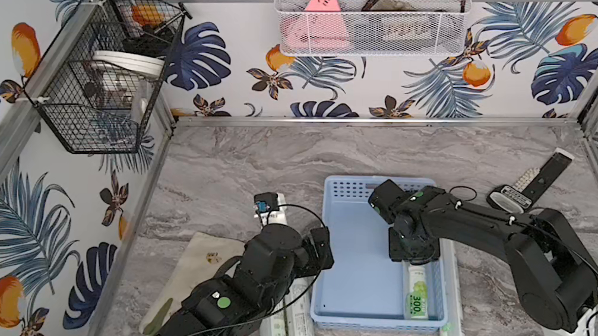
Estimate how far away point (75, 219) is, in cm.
86.5
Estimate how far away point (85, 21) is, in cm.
85.4
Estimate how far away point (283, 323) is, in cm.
85.7
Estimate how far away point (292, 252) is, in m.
0.580
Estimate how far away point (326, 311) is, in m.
0.898
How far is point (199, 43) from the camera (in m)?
1.089
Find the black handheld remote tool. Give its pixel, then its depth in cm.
(532, 182), 110.0 cm
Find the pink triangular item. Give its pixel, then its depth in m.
(319, 26), 0.883 m
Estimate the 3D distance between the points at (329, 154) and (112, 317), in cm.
60.4
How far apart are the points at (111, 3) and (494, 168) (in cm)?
96.3
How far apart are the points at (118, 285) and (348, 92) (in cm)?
72.3
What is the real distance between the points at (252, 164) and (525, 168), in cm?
70.2
